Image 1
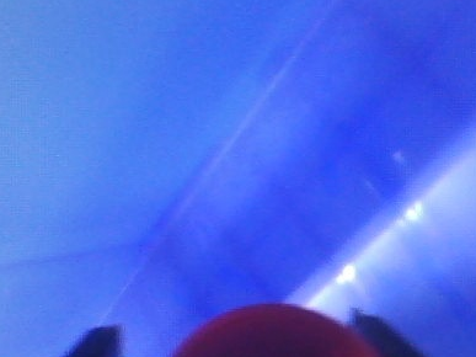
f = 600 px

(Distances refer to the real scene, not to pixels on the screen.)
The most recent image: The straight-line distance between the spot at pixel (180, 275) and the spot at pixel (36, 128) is 0.079 meters.
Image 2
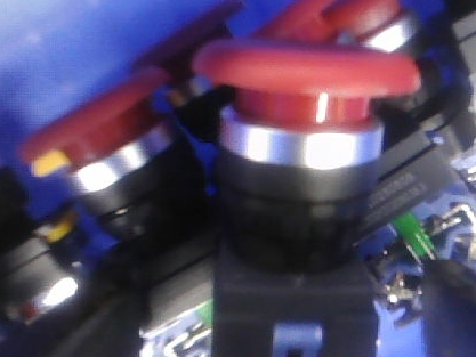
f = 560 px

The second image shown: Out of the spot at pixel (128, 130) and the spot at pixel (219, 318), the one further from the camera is the spot at pixel (128, 130).
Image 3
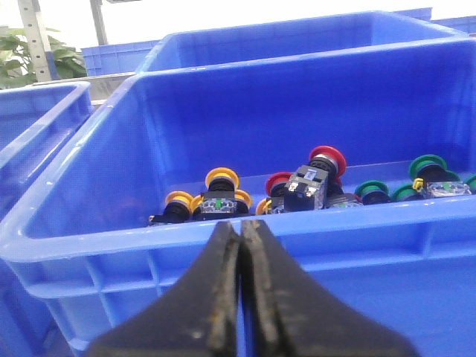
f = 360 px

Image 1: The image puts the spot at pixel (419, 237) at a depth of 0.131 meters.
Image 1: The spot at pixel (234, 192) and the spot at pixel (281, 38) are 0.046 meters apart.
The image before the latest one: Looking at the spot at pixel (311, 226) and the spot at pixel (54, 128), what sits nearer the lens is the spot at pixel (311, 226).
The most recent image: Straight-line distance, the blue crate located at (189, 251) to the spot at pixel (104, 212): 0.148 meters.
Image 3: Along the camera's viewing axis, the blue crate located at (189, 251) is 0.178 meters out.
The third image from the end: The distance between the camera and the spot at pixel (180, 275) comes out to 0.182 meters.
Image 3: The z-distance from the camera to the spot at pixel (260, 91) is 0.453 meters.
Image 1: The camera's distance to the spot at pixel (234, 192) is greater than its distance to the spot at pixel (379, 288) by 0.026 meters.
